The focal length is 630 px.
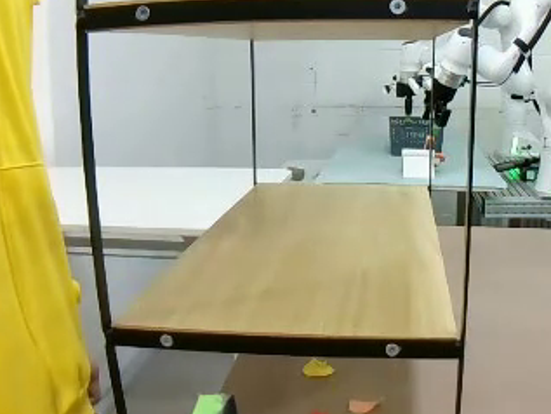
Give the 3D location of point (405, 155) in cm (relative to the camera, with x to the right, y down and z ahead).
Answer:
(44.5, -17.9, 211.6)

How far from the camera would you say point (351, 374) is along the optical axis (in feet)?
1.982

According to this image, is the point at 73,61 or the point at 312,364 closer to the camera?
the point at 312,364

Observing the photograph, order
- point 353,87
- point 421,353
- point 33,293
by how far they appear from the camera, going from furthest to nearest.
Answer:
point 353,87
point 33,293
point 421,353

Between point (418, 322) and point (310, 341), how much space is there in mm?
62

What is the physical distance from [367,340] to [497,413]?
0.862ft

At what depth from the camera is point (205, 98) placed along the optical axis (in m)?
3.382

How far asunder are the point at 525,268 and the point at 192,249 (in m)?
0.579

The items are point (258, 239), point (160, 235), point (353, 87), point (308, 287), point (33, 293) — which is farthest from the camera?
point (353, 87)

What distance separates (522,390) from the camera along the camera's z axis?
0.547 meters

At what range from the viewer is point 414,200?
2.011 feet

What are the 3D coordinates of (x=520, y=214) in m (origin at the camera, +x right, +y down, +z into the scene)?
(0.812, 0.022, 1.972)

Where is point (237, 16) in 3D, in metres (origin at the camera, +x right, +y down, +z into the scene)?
(-0.021, -0.096, 0.308)

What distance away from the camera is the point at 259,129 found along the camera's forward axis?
143.70 inches

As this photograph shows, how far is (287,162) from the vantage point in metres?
3.671

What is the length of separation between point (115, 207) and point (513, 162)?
1.639m

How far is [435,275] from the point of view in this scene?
0.410 meters

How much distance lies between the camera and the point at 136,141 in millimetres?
2503

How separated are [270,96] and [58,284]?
3.058 metres

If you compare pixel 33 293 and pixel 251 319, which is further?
pixel 33 293

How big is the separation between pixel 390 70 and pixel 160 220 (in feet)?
8.357

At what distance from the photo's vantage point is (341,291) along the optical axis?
1.289 ft

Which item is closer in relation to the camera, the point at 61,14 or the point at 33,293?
the point at 33,293
